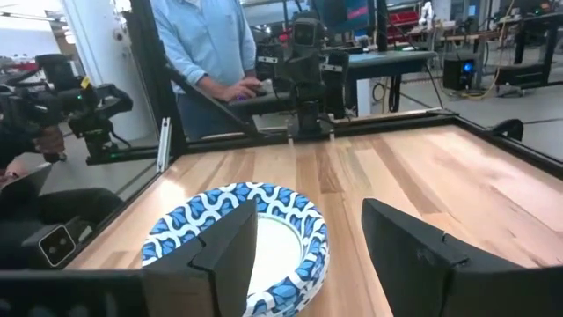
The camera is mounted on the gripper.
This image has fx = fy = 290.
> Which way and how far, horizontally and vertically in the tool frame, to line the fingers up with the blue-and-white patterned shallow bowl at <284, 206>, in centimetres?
Move the gripper 0.7 centimetres left and 12.5 centimetres down.
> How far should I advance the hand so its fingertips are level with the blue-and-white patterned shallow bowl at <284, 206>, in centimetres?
Still 22.0 centimetres.
